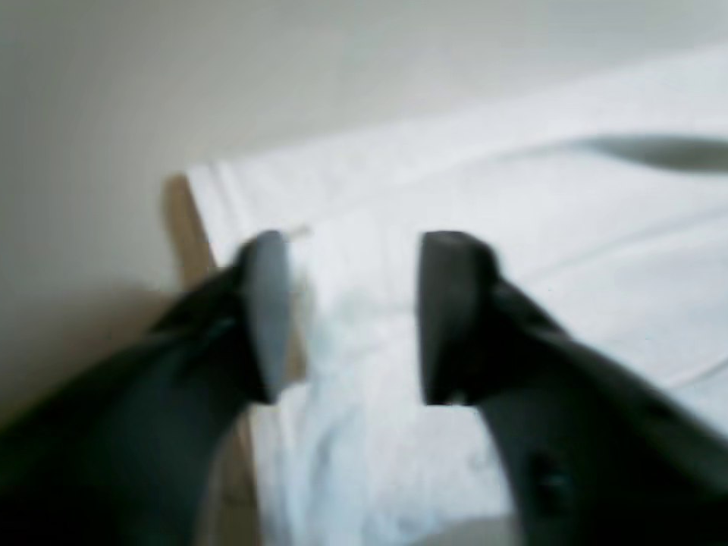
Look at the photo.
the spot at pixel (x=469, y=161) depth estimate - 20 cm
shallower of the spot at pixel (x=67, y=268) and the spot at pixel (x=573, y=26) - The spot at pixel (x=67, y=268)
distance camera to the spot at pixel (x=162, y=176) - 18 cm
